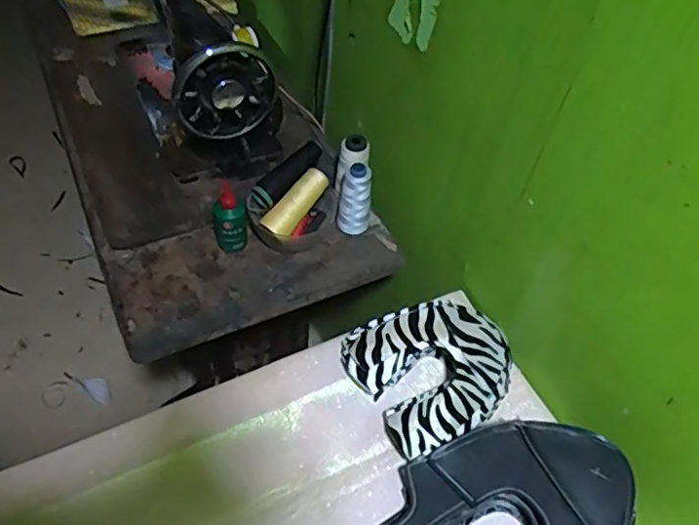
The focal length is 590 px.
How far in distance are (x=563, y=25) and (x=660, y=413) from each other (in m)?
0.362

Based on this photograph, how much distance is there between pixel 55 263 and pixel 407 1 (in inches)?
55.88

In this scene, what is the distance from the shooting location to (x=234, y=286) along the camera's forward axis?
2.596 ft

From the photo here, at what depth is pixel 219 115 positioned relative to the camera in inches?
31.84

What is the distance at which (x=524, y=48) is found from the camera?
57.0 cm

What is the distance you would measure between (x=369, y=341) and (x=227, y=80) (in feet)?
1.287

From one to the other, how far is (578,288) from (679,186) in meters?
0.166

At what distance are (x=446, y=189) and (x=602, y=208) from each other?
272mm

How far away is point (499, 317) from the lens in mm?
740

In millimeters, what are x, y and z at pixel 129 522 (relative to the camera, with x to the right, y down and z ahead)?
(-226, 267, 600)

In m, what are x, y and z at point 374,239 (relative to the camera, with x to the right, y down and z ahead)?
(0.038, -0.034, 0.880)

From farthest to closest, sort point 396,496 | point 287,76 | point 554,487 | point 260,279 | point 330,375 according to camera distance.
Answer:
point 287,76 → point 260,279 → point 330,375 → point 396,496 → point 554,487

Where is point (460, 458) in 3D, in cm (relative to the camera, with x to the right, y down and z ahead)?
(11.3, 19.9, 59.8)

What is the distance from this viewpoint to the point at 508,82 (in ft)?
1.994

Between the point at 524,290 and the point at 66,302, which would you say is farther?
the point at 66,302

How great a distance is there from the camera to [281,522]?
23.96 inches

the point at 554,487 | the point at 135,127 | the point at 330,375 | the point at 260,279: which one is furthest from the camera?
the point at 135,127

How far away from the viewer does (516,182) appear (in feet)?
2.091

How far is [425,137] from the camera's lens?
0.796 m

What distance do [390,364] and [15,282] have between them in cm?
143.9

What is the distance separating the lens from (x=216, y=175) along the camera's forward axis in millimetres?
891

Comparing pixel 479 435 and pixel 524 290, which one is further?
pixel 524 290
